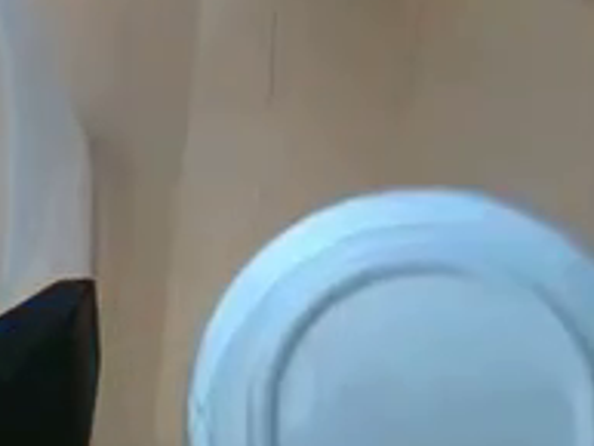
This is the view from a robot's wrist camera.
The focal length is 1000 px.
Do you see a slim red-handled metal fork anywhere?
No
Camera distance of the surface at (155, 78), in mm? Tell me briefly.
Roughly 219 millimetres from the viewpoint.
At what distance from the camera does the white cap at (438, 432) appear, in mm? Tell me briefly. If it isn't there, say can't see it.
91 millimetres or so.
